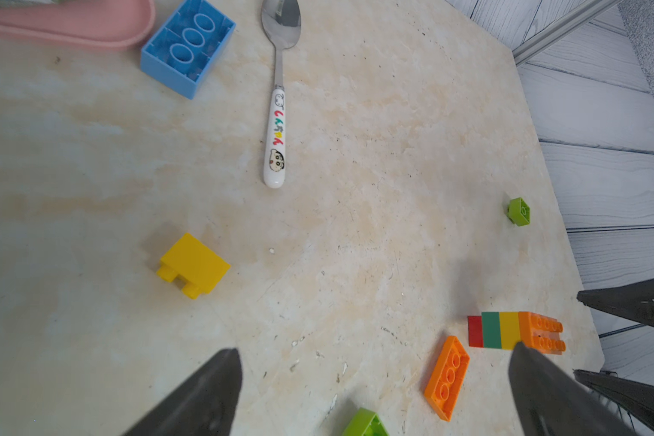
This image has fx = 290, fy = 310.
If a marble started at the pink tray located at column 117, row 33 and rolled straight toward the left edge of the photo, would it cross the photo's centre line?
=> No
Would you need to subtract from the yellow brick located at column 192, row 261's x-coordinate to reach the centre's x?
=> No
